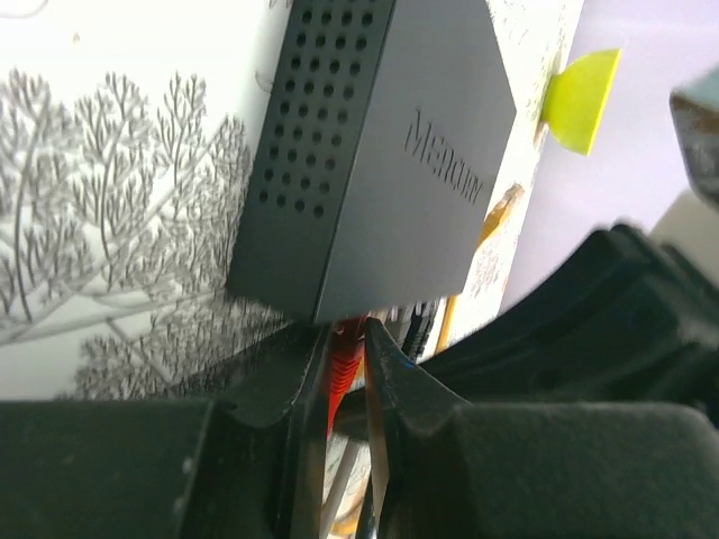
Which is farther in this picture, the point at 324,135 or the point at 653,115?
the point at 653,115

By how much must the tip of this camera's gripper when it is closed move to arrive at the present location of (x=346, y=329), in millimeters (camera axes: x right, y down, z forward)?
(0, 0, -7)

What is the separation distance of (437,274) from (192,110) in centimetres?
11.7

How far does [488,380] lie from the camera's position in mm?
147

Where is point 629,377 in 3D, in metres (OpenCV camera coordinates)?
(0.079, 0.029, 0.123)

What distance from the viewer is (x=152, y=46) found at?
0.071 m

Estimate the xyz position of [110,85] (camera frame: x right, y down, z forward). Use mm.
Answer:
(-37, -29, 67)

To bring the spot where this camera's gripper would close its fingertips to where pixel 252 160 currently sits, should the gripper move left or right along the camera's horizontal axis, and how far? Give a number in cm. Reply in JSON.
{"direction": "left", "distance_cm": 2.1}

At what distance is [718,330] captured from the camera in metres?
0.111

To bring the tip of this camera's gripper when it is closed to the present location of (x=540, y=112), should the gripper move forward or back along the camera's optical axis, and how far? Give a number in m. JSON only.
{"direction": "forward", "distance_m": 0.343}

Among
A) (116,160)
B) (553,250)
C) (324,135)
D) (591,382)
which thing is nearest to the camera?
(116,160)

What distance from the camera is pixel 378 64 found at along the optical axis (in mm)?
88

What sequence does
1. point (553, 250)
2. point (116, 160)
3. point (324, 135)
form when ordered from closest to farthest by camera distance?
point (116, 160) → point (324, 135) → point (553, 250)

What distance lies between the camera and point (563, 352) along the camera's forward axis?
138 millimetres

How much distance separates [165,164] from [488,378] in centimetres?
11.8

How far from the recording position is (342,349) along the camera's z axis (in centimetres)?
14.4

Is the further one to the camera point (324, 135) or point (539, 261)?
point (539, 261)

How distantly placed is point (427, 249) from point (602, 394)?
68 millimetres

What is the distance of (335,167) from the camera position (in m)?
0.091

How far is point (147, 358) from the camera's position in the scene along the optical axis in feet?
0.292

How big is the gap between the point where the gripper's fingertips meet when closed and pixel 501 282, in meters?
0.522

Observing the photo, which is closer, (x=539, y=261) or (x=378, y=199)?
(x=378, y=199)

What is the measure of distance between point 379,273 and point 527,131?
389 millimetres

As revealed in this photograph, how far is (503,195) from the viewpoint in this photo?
1.389 feet

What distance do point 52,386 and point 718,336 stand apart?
149 mm

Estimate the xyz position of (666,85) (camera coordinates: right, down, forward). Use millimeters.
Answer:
(401, -238, 552)

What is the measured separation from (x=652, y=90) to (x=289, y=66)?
0.643m
